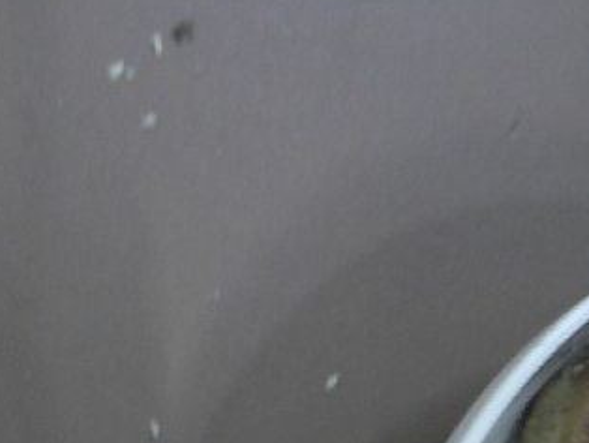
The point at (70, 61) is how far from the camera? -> Roughly 0.172 meters
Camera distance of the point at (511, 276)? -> Roughly 0.198 meters
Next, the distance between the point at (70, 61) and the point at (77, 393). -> Roughly 0.064 meters
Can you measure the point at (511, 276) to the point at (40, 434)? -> Roughly 0.108 meters
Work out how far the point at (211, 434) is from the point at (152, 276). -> Roughly 0.033 meters
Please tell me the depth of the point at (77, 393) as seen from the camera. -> Roughly 0.162 meters
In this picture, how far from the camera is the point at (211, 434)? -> Roughly 0.169 meters
